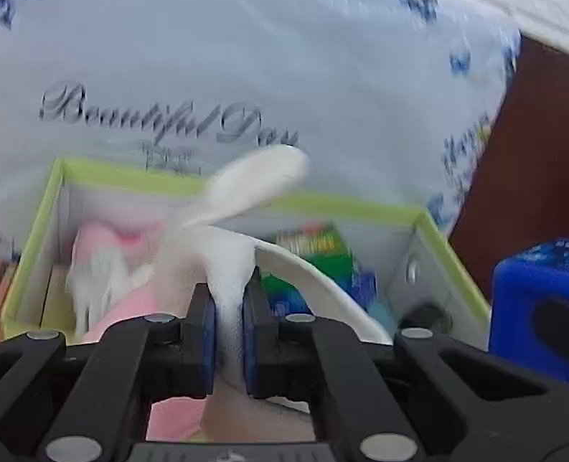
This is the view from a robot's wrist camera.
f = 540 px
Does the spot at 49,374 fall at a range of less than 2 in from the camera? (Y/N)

N.

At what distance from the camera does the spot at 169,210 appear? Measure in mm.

358 mm.

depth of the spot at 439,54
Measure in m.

0.338 m.

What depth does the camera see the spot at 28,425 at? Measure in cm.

7.3 cm.

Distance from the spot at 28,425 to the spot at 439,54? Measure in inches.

13.3 in.

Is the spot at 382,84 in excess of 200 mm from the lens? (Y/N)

Y.

